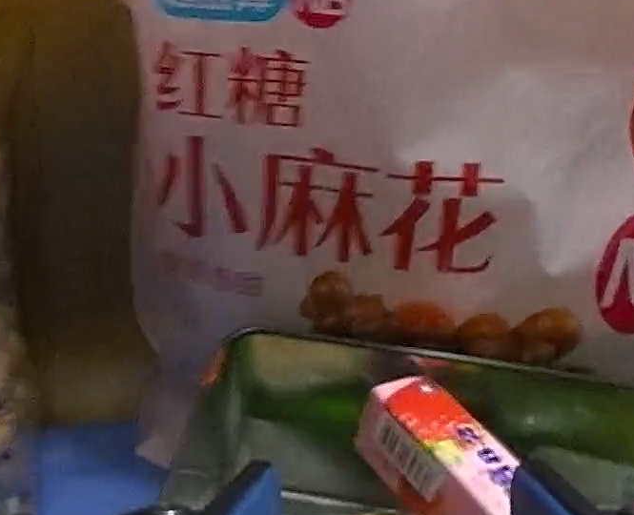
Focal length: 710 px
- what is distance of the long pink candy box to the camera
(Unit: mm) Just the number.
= 172
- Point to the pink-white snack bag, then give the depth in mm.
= x=445, y=113, 182 millimetres
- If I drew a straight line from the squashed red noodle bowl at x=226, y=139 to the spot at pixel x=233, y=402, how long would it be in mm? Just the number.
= Can't see any squashed red noodle bowl
